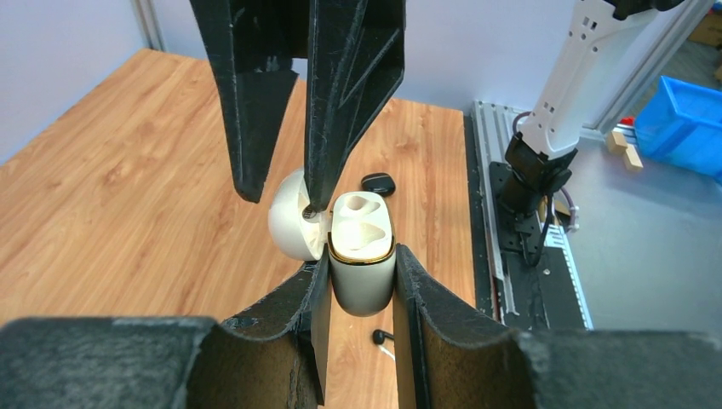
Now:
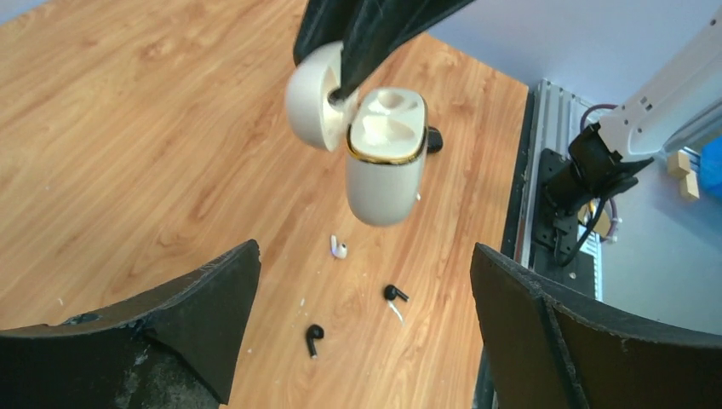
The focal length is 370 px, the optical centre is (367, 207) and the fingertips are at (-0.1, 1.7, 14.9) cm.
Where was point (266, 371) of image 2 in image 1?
out of view
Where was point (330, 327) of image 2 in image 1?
[329, 386]
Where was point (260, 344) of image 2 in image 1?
out of view
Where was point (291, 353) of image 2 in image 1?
out of view
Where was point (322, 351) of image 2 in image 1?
out of view
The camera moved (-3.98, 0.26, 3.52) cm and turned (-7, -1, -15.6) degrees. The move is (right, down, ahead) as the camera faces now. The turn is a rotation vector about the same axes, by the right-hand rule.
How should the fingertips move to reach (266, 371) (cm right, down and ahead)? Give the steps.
Same point in image 1: out of view, so can't triangulate
Depth ~ 35.2 cm
Right of the camera ~ -9.7 cm
Down from the camera ~ 15.8 cm
From the fingertips = (right, down, depth) - fingertips = (-9.7, 15.8, 35.2) - (-0.1, 1.7, 14.9) = (-9.6, 14.1, 20.3) cm
Between the fingers? no
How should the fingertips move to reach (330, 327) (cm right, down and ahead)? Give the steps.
Same point in image 1: (329, 386)
Lens distortion: small
Without the rotation = (329, 386) rotated by (7, 1, 15.6) degrees = (299, 318)
Shift in x = 299 - 330 = -31 px
Pixels from centre = 299 - 367 = -68 px
Depth = (focal length * move right - pixels from centre * move ahead) / shift = (370 * (-3.98) - (-68) * 3.52) / (-31) = (-1472.6 - (-239.36)) / (-31) = -1233.24 / (-31) = 39.8 cm
Right of the camera = (x - centre x) * depth / focal length = (330 - 367) * 39.8 / 370 = -4.0 cm
Down from the camera = (y - centre y) * depth / focal length = (327 - 207) * 39.8 / 370 = 12.9 cm
From the fingertips = (right, down, depth) - fingertips = (-4.0, 12.9, 39.8) - (-0.1, 1.7, 14.9) = (-3.9, 11.2, 24.9) cm
Between the fingers? no
